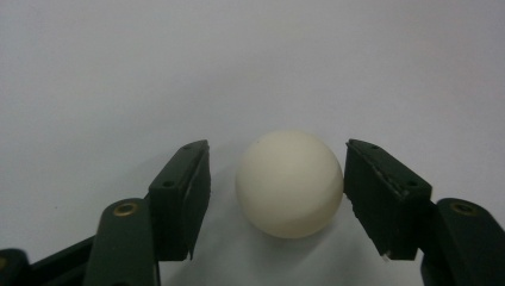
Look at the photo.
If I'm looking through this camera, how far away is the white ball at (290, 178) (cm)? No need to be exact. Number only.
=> 8
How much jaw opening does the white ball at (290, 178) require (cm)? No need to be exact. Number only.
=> 4
